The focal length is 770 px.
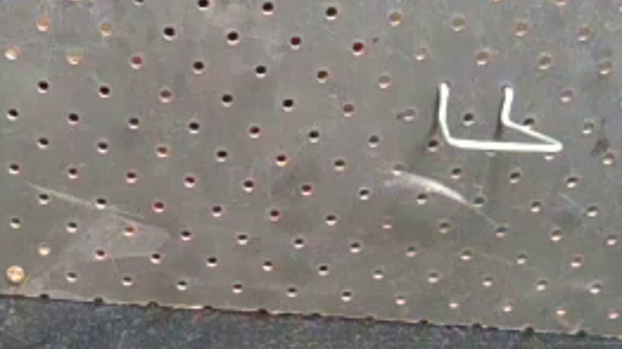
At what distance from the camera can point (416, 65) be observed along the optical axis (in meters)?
0.33

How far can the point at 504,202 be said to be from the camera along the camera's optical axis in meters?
0.36

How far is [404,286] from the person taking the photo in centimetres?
37.1

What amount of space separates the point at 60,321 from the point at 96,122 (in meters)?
0.09

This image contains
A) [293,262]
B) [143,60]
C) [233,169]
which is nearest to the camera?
[143,60]

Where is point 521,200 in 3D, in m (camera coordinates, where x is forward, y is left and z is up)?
(0.360, -0.091, -0.012)

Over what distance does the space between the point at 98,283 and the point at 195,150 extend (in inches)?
3.18

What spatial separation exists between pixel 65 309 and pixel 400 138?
0.557ft

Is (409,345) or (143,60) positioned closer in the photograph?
(143,60)

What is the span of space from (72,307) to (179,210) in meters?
0.07

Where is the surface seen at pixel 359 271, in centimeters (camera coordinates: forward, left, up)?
(36.5, -2.1, -4.6)

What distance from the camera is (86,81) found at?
0.31 m

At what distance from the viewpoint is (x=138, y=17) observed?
305mm

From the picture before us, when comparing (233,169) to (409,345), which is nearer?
(233,169)

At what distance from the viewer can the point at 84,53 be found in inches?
12.10

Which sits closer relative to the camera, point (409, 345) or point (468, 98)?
point (468, 98)

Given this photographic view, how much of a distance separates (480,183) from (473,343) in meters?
0.08

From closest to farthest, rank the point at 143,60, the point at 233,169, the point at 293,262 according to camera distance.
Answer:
the point at 143,60 → the point at 233,169 → the point at 293,262

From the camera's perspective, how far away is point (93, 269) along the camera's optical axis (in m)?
0.35

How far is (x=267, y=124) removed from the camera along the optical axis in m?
0.33

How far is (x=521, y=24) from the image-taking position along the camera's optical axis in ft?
1.08

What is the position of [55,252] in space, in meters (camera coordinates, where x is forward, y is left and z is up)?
(0.340, 0.117, -0.036)

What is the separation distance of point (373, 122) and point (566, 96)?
0.263ft
